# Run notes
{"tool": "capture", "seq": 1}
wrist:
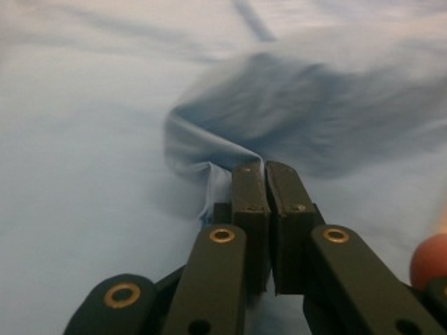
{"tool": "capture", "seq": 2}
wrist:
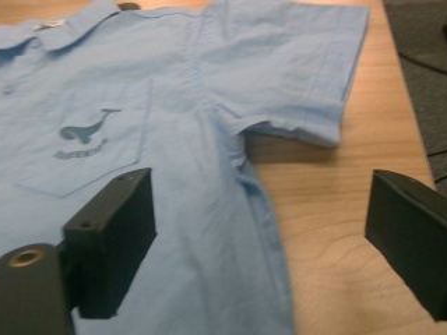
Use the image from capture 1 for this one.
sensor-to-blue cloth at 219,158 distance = 0.12 m
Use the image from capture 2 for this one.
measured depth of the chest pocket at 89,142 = 0.21 m
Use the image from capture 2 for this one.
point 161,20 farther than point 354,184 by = 0.13 m
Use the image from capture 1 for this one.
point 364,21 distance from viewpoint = 0.19 m
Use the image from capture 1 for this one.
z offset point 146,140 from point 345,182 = 0.03 m
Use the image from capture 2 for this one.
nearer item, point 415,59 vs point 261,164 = Point 261,164
